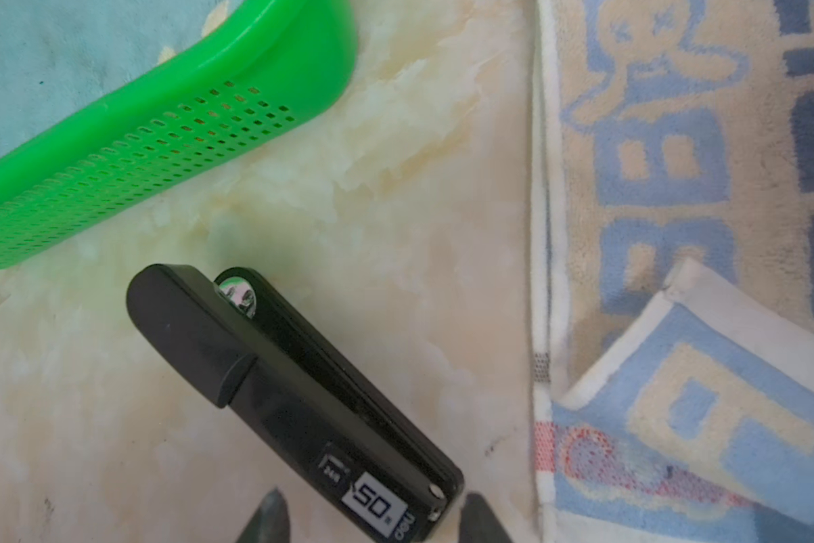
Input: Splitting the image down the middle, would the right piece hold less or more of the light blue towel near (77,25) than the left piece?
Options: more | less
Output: less
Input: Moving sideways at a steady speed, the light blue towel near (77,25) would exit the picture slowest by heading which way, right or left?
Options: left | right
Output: right
